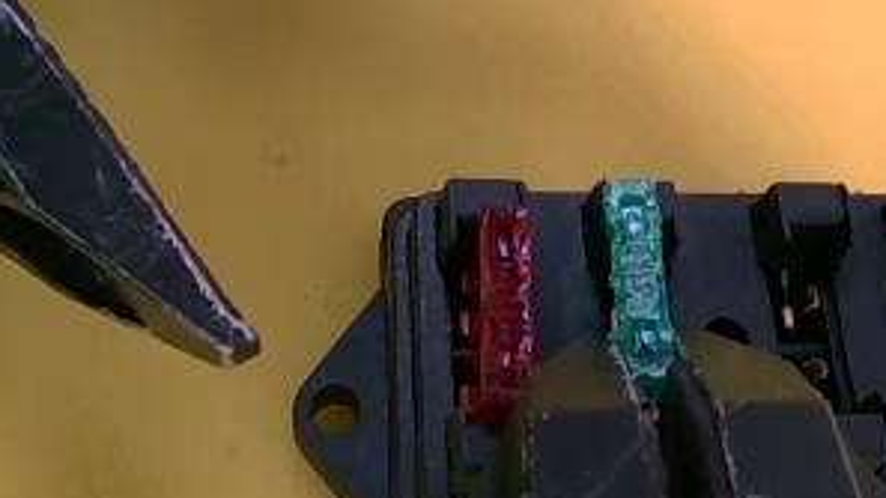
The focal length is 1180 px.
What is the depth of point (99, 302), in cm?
9.9
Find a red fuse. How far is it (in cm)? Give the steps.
Position in the image: (499, 326)
Opposite edges: (496, 425), (505, 210)
Size in pixels = √((505 − 496)² + (425 − 210)²) = 215 px
Actual size ≈ 2.3 cm
Depth = focal length × actual size / size in pixels = 1180 × 2.3 / 215 = 12.6 cm
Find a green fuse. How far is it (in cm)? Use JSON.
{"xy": [633, 219], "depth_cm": 12.5}
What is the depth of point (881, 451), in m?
0.131
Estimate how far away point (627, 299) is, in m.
0.118
